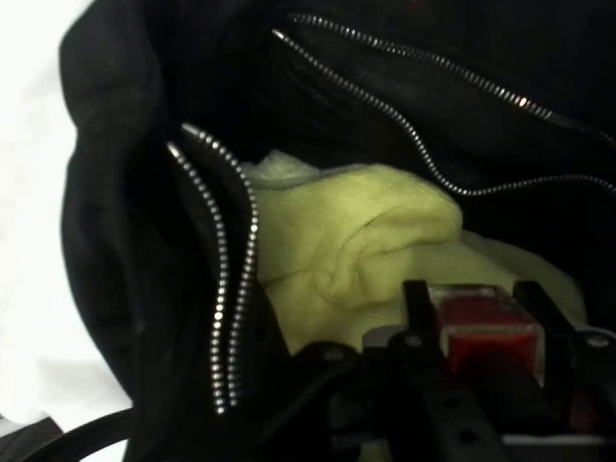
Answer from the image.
3D distance between the crumpled yellow cloth at pixel (371, 245) and point (367, 285): 1.8 cm
camera-to-point (63, 132) distance: 30.8 cm
the crumpled yellow cloth at pixel (371, 245) observed depth: 23.6 cm
point (490, 39) range from camera: 19.1 cm
point (28, 22) range from camera: 29.7 cm
far object point (367, 285) vs point (430, 307): point (367, 285)
